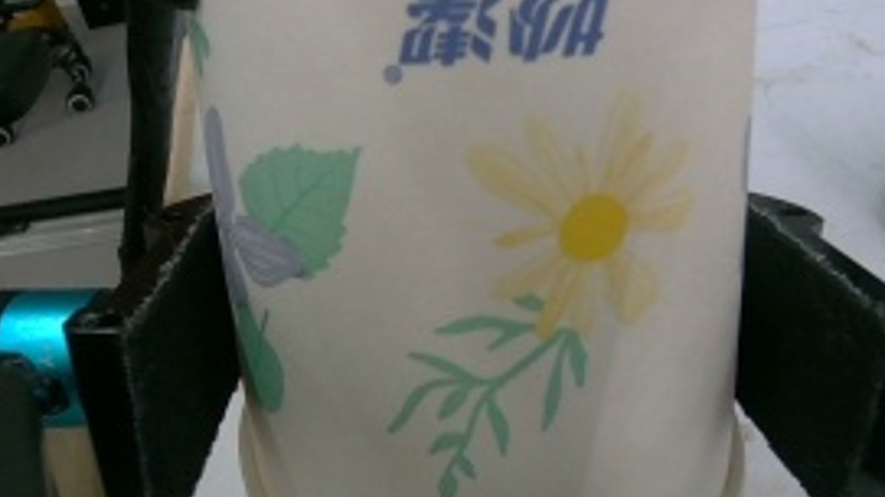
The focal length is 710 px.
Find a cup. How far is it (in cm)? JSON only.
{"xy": [478, 44], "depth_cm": 6.4}
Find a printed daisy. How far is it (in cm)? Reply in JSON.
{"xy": [592, 204], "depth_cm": 7.0}
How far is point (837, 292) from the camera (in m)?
0.083
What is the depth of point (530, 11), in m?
0.063
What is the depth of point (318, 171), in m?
0.071
